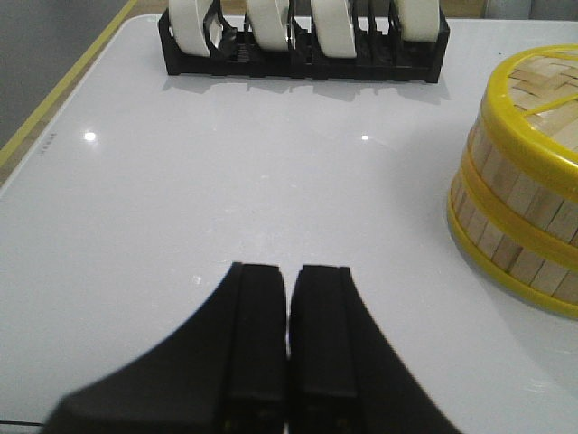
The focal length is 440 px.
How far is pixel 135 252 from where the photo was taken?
428mm

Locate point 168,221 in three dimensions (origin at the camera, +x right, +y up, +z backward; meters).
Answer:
(-0.125, -0.025, -0.457)

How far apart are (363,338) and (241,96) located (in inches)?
22.62

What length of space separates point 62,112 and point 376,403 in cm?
63.5

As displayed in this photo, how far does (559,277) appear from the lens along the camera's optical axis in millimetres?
356

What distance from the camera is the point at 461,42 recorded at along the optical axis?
0.744 m

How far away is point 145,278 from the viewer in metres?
0.407

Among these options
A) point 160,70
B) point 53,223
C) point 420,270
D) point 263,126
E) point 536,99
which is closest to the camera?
point 536,99

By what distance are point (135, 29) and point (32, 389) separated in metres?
0.631

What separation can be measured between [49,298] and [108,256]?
0.060m

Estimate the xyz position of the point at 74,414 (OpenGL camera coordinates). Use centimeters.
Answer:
(-3.0, -3.0, -6.2)

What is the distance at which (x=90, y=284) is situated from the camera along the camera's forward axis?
1.321 feet

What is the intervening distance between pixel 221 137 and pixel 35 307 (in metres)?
0.277

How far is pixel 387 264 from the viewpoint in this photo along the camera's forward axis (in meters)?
0.418

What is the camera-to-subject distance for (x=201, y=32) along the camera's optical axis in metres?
0.629

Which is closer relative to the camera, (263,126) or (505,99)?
(505,99)

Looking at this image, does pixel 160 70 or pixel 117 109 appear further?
pixel 160 70

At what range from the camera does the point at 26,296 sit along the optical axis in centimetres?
39.5

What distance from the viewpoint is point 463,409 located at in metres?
0.325

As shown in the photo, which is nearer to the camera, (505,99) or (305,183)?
(505,99)

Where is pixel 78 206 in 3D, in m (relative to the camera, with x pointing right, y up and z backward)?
(-0.224, -0.010, -0.472)

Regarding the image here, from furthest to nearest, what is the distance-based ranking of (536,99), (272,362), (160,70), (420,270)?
1. (160,70)
2. (420,270)
3. (536,99)
4. (272,362)

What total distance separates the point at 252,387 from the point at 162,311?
0.332 m
